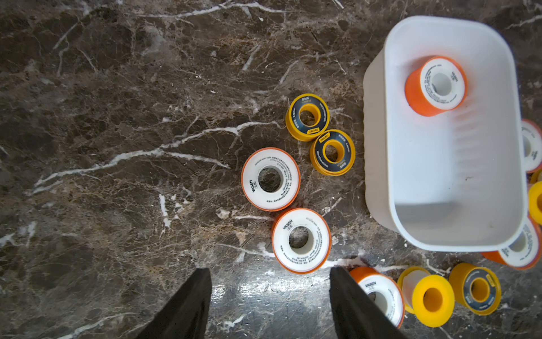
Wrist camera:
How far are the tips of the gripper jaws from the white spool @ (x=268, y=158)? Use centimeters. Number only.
14.9
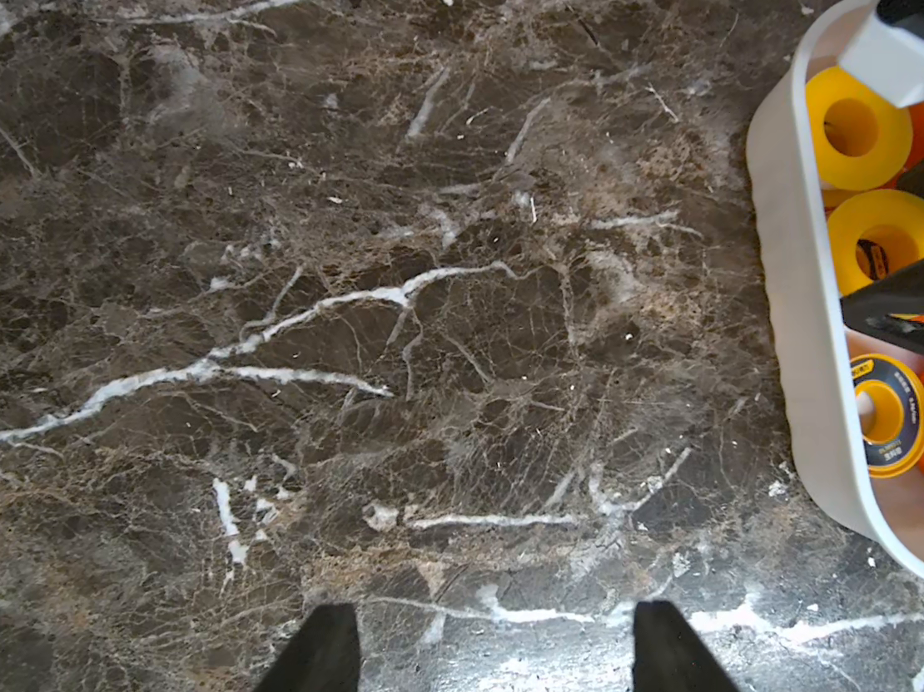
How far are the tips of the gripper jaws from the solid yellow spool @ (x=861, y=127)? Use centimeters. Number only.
29.2
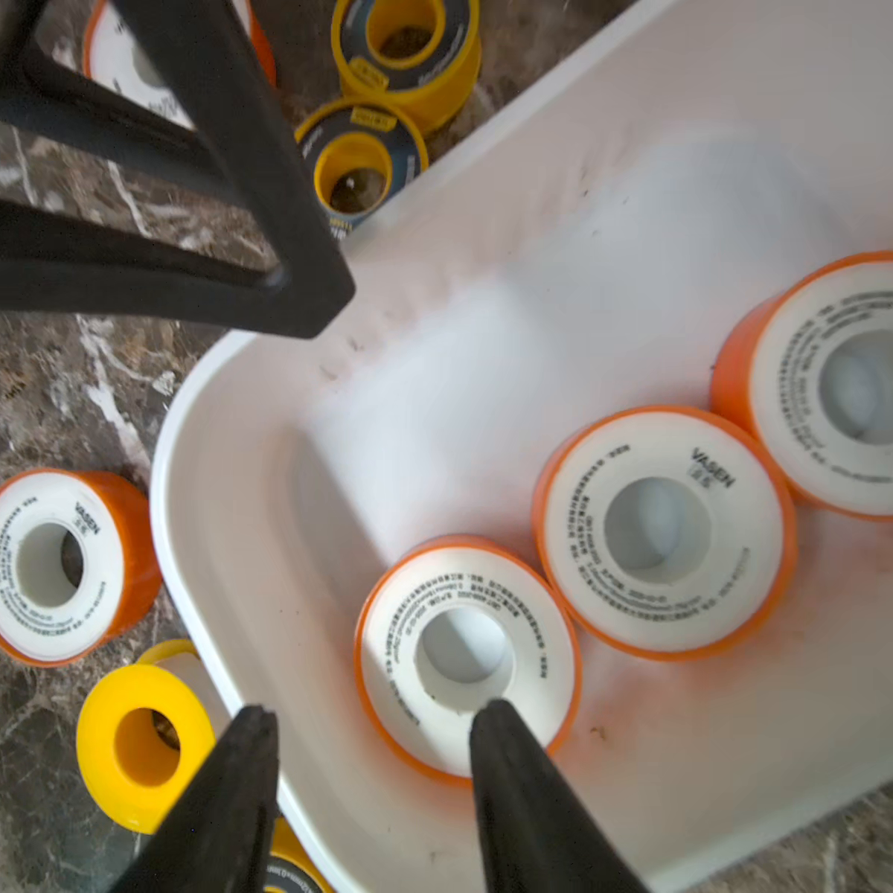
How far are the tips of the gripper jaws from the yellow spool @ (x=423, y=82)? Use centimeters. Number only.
19.2
